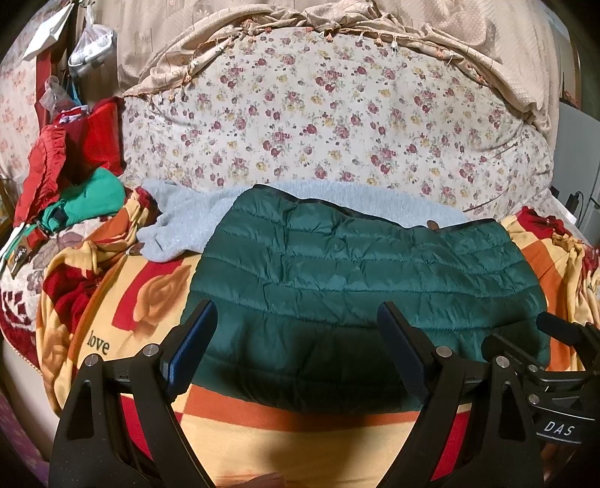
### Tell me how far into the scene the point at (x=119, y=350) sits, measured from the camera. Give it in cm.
21.8

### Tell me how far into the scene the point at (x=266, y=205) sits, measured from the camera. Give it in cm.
28.4

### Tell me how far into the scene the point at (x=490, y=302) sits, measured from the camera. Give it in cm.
18.3

